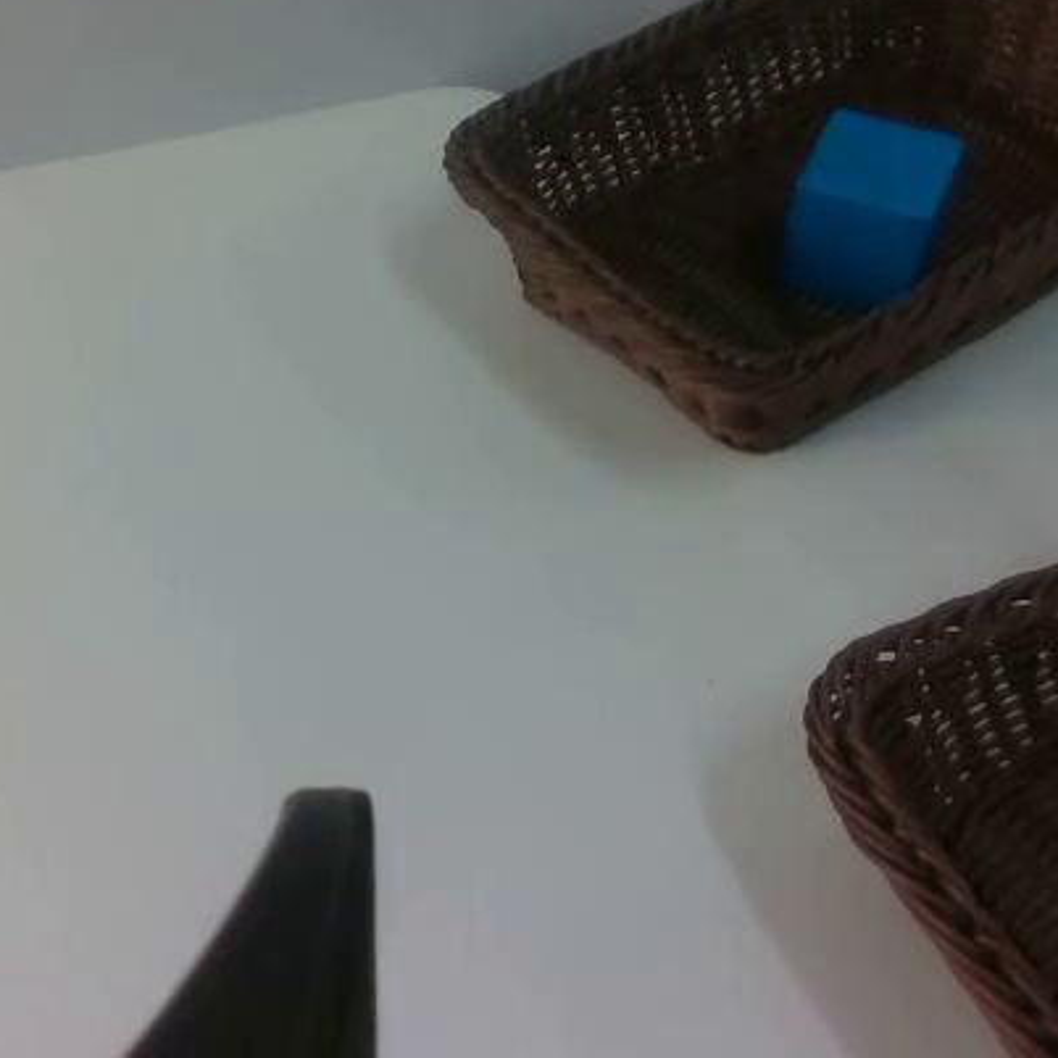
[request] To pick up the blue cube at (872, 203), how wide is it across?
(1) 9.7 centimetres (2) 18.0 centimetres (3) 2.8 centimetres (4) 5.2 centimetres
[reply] 4
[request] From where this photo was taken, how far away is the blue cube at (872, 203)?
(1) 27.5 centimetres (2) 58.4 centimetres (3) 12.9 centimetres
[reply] 2
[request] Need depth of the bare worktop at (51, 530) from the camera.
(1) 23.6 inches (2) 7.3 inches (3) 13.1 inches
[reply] 1
